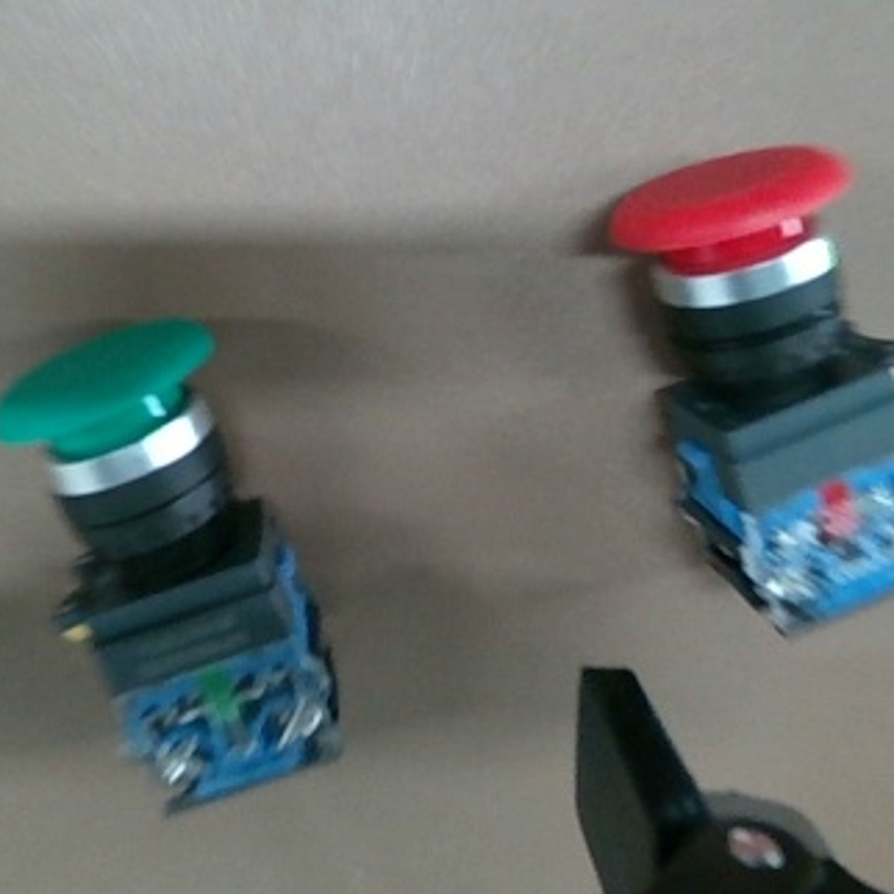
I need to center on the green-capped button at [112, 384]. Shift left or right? Left.
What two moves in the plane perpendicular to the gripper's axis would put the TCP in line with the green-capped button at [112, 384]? Left: 27 millimetres, then up: 45 millimetres.
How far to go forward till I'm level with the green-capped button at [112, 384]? Approx. 19 millimetres.
